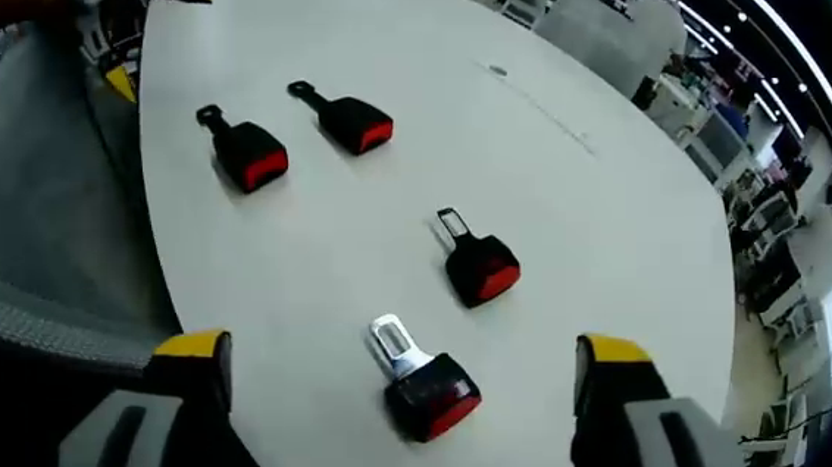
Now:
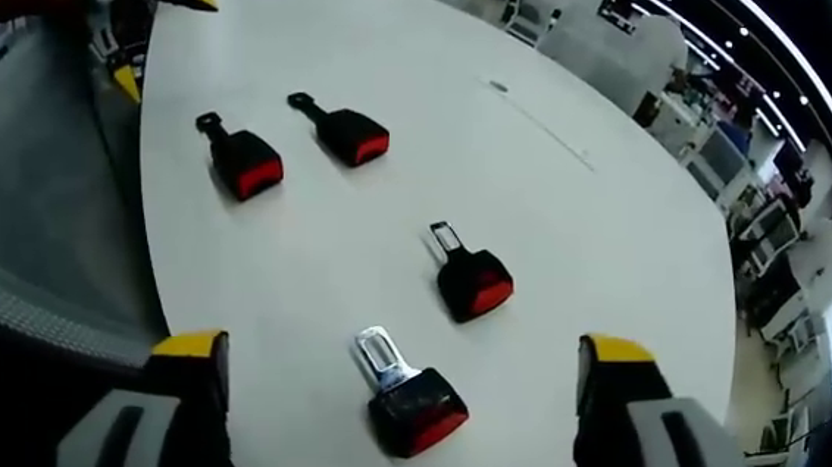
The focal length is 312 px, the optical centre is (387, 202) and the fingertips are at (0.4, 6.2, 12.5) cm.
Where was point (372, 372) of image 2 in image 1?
[387, 359]
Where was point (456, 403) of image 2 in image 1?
[469, 387]
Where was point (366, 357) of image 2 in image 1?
[380, 345]
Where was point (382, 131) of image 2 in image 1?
[386, 118]
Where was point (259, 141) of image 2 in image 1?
[263, 132]
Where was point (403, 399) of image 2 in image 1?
[419, 386]
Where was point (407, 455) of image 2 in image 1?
[424, 440]
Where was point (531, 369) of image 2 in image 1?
[539, 353]
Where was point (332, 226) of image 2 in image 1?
[340, 215]
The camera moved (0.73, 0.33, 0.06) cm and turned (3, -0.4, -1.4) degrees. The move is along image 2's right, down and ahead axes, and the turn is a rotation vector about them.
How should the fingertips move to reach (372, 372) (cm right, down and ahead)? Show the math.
Match in image 1: (387, 359)
Lens distortion: too large to triangulate
Depth ≈ 18.5 cm
Right of the camera ≈ -1.0 cm
Down from the camera ≈ 11.2 cm
Offset = (right, down, depth) − fingertips = (-1.0, 11.2, 18.5) − (0.4, 6.2, 12.5) = (-1.4, 5.0, 6.0) cm
Would the fingertips close on that exact spot? no
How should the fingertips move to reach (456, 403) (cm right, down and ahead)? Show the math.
Match in image 1: (469, 387)
Lens distortion: too large to triangulate
Depth ≈ 15.3 cm
Right of the camera ≈ 4.1 cm
Down from the camera ≈ 11.8 cm
Offset = (right, down, depth) − fingertips = (4.1, 11.8, 15.3) − (0.4, 6.2, 12.5) = (3.7, 5.6, 2.8) cm
Would the fingertips close on that exact spot? no
